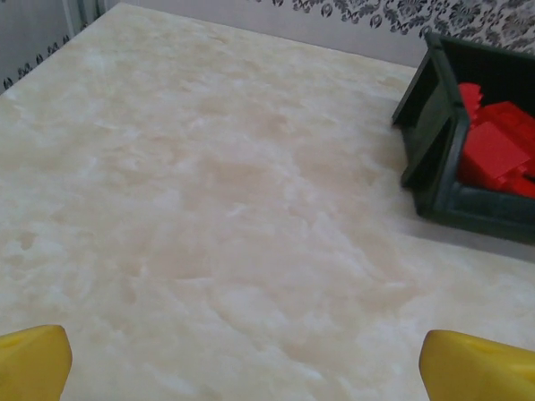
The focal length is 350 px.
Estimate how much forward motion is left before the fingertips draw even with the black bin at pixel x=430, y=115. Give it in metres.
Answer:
0.215 metres
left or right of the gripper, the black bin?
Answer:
Right
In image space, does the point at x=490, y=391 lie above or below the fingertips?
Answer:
Below
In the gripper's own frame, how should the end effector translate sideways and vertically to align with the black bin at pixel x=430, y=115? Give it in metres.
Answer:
Right by 0.146 metres, then up by 0.023 metres
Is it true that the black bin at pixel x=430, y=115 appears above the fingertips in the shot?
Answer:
Yes
